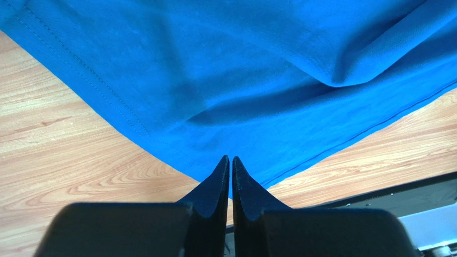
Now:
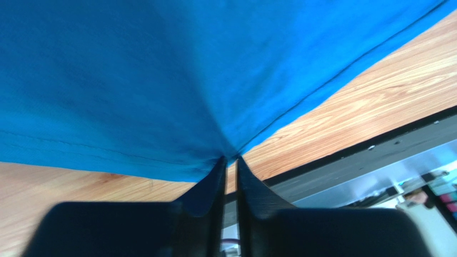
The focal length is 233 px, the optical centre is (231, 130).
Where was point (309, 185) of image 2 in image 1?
hidden
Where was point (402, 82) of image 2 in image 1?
[355, 165]
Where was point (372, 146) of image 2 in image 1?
[348, 204]
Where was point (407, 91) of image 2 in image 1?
[360, 170]
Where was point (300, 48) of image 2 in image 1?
[302, 147]
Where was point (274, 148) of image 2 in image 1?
[286, 191]
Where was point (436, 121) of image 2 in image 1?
[391, 193]
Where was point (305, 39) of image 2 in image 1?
[304, 144]
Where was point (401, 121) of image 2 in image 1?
[364, 188]
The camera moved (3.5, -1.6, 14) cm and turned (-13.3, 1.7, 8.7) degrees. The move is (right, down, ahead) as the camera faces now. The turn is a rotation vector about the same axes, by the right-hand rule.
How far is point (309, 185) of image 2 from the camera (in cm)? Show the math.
Match in image 1: hidden, so can't triangulate
Estimated depth ≈ 29.0 cm
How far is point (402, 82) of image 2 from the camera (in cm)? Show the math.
Match in image 1: (355, 165)
Lens distortion: small
Without the rotation = (355, 165) rotated by (13.3, -1.7, -8.7) degrees = (346, 92)
Parallax in x = 346 − 402 = -56 px
Pixels from centre = 346 − 231 = 115 px
Depth = (focal length × move right − pixels from centre × move ahead) / parallax = (233 × 3.5 − 115 × 14) / (-56) = (815.5 − 1610) / (-56) = -794.5 / (-56) = 14.2 cm
